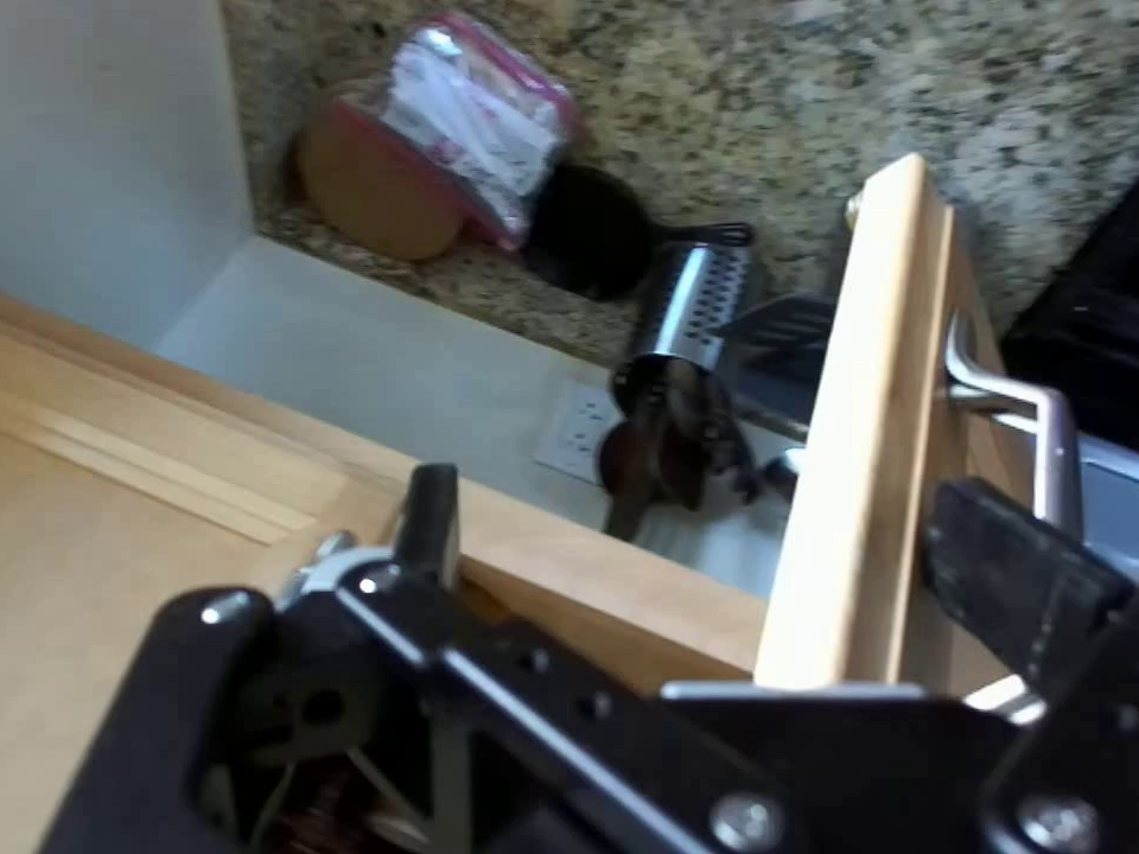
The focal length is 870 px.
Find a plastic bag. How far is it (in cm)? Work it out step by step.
Pixel: (468, 104)
Opposite edges: (396, 51), (544, 177)
Apparent size = √((544 − 396)² + (177 − 51)²) = 194 px
Actual size ≈ 16.8 cm
Depth = focal length × actual size ÷ apparent size = 870 × 16.8 ÷ 194 = 75.3 cm
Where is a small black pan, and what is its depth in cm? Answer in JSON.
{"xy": [595, 233], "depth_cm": 89.3}
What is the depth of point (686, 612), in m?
0.43
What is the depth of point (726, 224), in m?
0.86
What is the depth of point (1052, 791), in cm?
7.2
